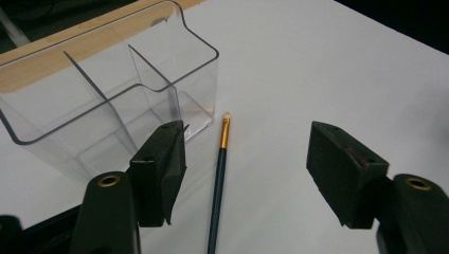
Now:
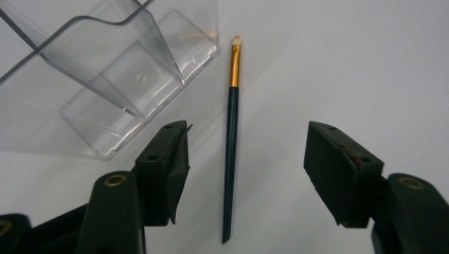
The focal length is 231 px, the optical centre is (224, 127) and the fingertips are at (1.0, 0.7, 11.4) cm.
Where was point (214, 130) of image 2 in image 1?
[204, 181]
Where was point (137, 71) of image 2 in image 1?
[147, 130]
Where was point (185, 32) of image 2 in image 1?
[188, 107]
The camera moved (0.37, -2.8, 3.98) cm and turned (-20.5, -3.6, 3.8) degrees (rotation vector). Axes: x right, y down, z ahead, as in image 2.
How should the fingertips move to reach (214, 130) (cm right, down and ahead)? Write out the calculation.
Same point in image 1: (204, 181)
Lens distortion: small
With the camera's turn undone = (204, 181) rotated by (20.5, 3.6, -3.8) degrees = (220, 98)
Shift in y = 98 − 130 = -32 px
Pixels from centre = 98 − 127 = -29 px
Depth = (focal length × move down − pixels from centre × move ahead) ÷ shift = (231 × (-2.8) − (-29) × 3.98) ÷ (-32) = (-646.8 − (-115.42)) ÷ (-32) = -531.38 ÷ (-32) = 16.6 cm
Right of the camera = (x − centre x) × depth ÷ focal length = (214 − 224) × 16.6 ÷ 231 = -0.7 cm
Down from the camera = (y − centre y) × depth ÷ focal length = (130 − 127) × 16.6 ÷ 231 = 0.2 cm
Offset = (right, down, depth) − fingertips = (-0.7, 0.2, 16.6) − (1.0, 0.7, 11.4) = (-1.7, -0.5, 5.2) cm
Between the fingers? no
